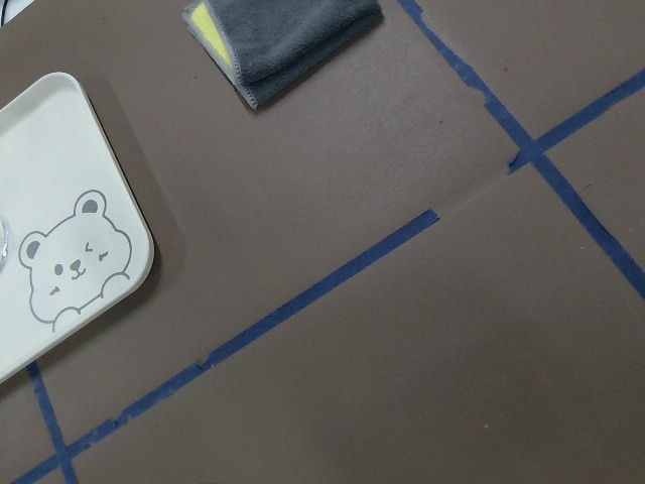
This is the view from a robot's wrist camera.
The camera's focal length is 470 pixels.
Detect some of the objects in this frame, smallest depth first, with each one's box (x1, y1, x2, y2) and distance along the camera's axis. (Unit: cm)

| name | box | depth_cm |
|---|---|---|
| blue tape strip | [398, 0, 645, 298] | 27.6 |
| blue tape strip | [509, 70, 645, 174] | 29.8 |
| blue tape strip | [69, 211, 439, 458] | 30.8 |
| blue tape strip | [27, 362, 78, 484] | 34.5 |
| gray folded cloth | [183, 0, 382, 109] | 35.1 |
| white bear tray | [0, 73, 153, 382] | 38.1 |
| clear plastic object | [0, 219, 9, 268] | 40.2 |

